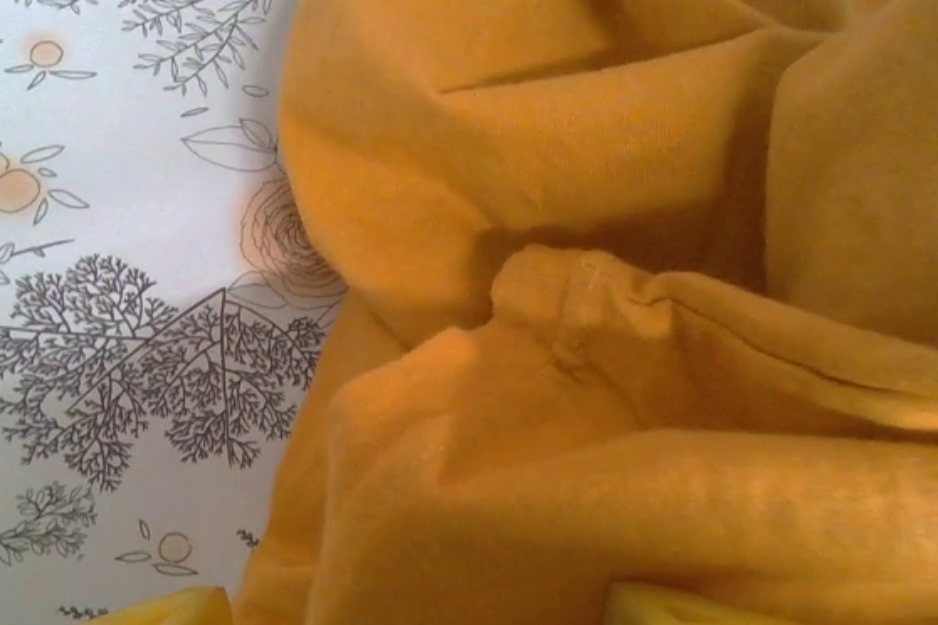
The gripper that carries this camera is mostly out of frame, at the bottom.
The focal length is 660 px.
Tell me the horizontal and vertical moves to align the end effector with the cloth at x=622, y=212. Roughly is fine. I'd say 38 mm right and 46 mm up.
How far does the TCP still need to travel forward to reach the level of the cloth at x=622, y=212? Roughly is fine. 51 mm.
